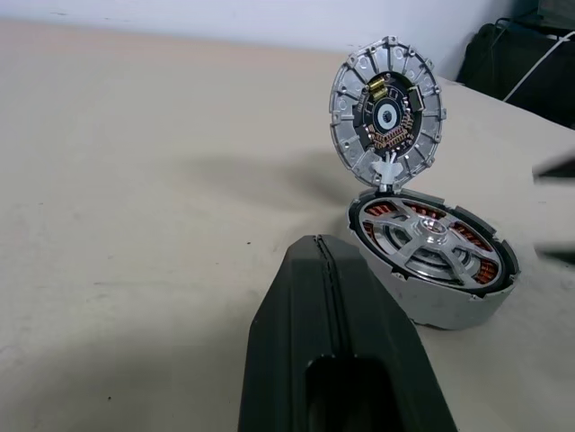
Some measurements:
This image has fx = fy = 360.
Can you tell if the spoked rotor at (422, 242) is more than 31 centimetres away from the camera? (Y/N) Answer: N
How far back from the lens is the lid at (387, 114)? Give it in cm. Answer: 22.1 centimetres
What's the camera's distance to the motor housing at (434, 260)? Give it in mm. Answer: 173 millimetres
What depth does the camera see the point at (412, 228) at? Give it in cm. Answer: 18.9 centimetres
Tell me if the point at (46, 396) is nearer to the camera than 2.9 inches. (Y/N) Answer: N
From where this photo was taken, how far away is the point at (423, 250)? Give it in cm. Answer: 18.0 centimetres
